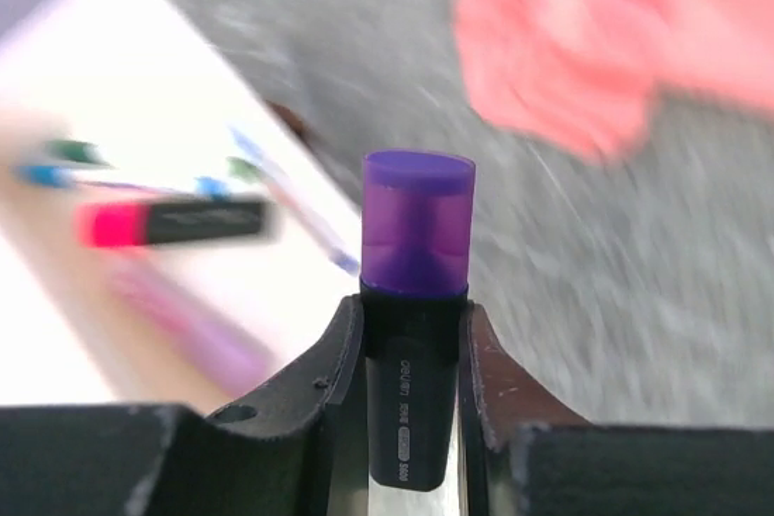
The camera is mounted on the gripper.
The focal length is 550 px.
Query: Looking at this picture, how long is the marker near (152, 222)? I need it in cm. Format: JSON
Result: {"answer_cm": 11.1}
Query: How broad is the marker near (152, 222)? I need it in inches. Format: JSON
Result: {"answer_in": 0.9}
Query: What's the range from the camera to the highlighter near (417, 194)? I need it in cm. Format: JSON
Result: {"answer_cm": 12.0}
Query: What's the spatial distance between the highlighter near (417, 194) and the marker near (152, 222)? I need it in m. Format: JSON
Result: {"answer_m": 0.240}
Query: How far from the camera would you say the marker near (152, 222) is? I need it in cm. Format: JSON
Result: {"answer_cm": 30.3}
